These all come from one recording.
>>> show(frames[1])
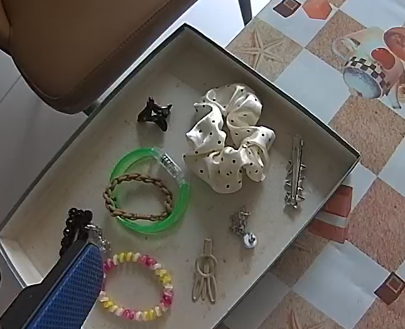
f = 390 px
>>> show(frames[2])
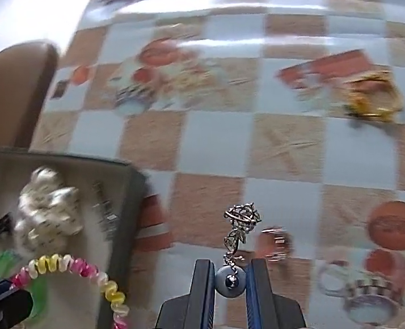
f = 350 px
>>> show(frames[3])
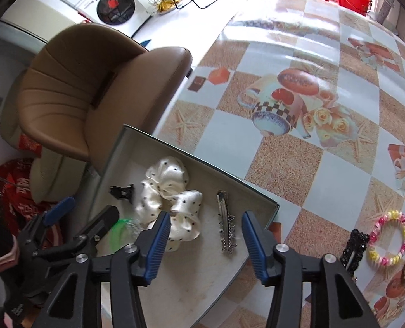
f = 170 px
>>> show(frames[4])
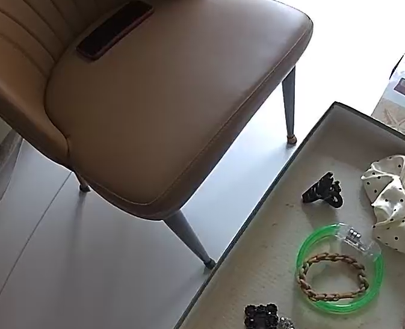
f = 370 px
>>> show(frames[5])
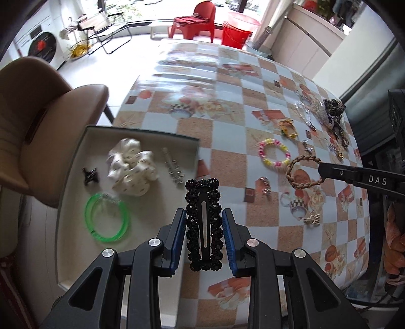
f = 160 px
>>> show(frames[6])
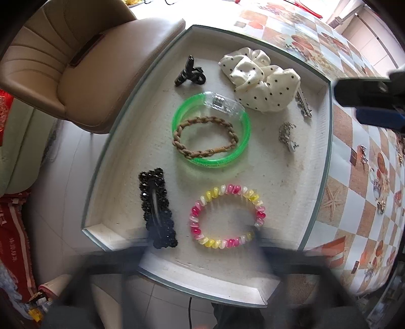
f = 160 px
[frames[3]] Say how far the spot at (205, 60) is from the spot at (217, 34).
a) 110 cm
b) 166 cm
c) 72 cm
a

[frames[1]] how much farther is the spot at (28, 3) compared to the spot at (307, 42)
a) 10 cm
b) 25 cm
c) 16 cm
b

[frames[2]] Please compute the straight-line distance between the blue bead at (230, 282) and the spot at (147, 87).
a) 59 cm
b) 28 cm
b

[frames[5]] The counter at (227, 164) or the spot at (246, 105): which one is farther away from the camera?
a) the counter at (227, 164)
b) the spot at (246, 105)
b

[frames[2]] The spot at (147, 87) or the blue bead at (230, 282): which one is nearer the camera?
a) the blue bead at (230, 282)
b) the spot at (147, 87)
a

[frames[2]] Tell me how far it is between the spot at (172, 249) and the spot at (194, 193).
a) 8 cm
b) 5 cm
b

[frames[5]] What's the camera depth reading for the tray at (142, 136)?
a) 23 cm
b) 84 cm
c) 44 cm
a

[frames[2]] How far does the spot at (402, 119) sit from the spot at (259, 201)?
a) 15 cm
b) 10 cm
a

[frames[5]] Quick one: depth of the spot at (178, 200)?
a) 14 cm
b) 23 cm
b

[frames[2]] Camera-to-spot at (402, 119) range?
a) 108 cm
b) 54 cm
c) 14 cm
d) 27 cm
d

